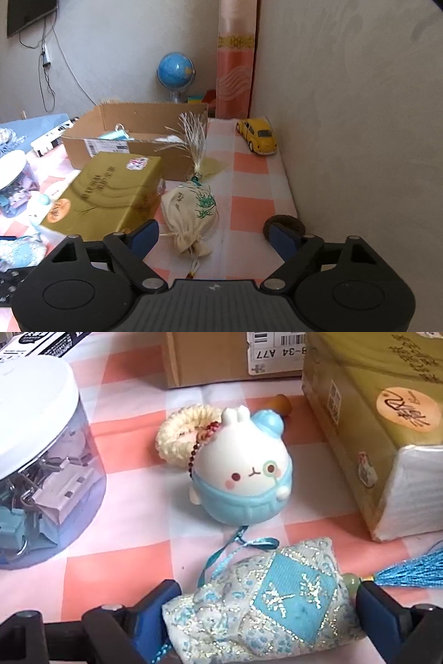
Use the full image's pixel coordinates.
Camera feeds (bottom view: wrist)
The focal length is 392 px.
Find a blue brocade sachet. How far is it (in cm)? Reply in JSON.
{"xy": [275, 616], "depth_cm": 12.8}
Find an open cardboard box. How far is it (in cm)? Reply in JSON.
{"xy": [222, 342], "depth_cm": 25.1}
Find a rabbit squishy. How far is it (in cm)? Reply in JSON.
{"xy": [243, 474], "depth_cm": 16.1}
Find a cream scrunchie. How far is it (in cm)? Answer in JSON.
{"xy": [182, 423], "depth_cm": 22.2}
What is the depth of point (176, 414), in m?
0.23
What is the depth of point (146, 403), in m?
0.27
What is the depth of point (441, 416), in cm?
15.6
